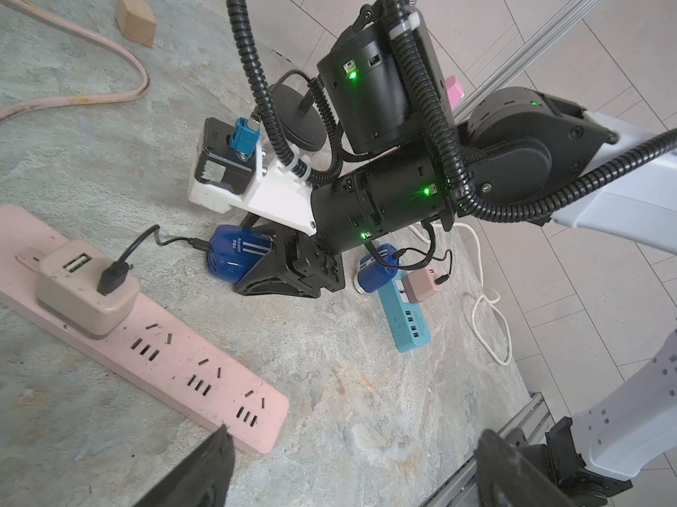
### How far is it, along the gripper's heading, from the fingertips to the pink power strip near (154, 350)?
Around 102 mm forward.

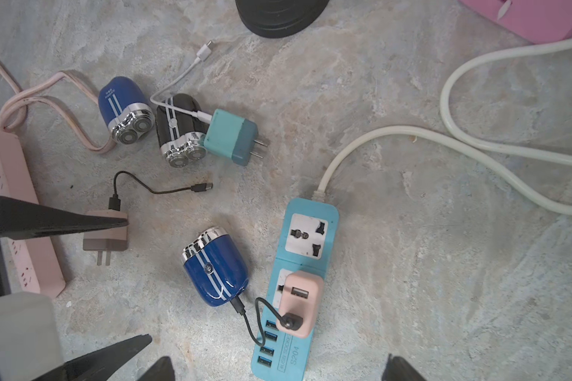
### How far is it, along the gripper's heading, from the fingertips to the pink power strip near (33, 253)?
Around 196 mm forward.

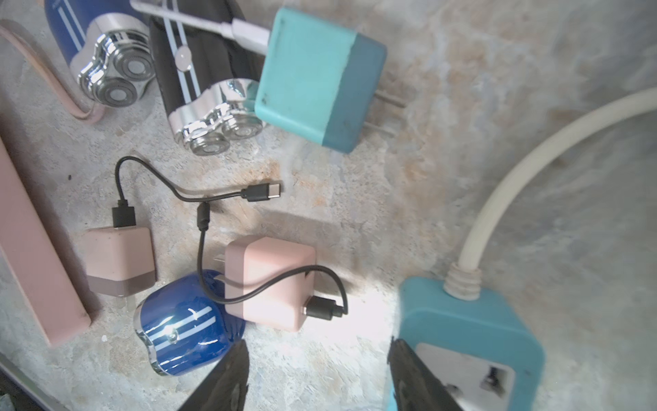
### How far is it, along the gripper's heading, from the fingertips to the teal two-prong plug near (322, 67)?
Around 42 mm forward.

